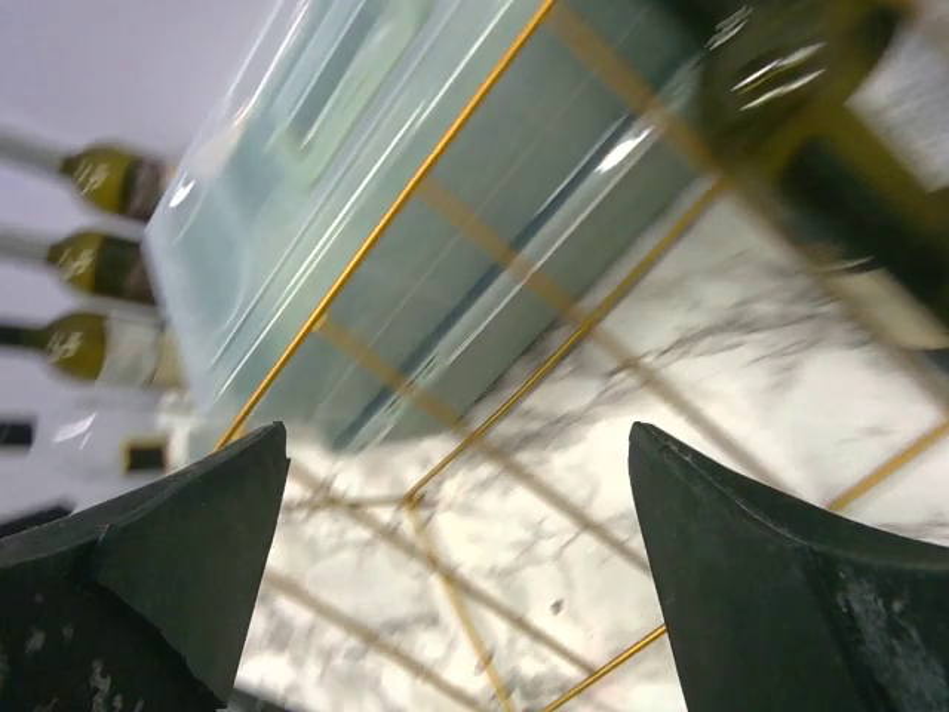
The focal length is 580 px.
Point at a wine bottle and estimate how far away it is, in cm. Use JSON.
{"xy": [97, 263], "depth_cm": 53.8}
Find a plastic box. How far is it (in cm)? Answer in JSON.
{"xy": [347, 92], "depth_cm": 28.1}
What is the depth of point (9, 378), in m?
0.59
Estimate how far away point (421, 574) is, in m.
0.49
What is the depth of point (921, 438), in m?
0.30
